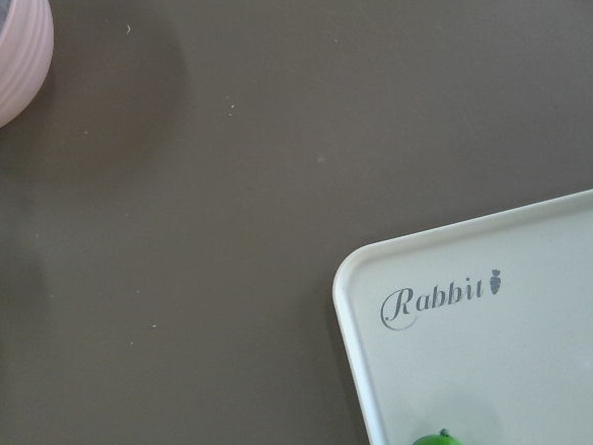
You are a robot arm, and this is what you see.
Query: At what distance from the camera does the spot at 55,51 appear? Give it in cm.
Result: around 41.4 cm
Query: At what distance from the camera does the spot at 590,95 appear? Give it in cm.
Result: around 34.1 cm
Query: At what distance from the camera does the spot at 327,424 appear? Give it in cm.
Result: around 33.0 cm
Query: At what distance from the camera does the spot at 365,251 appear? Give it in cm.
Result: around 33.7 cm
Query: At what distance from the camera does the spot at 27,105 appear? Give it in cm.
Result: around 40.9 cm
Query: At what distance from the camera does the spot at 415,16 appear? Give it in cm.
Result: around 37.0 cm
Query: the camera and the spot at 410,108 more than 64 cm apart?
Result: no
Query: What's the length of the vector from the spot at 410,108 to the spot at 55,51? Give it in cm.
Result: around 31.0 cm
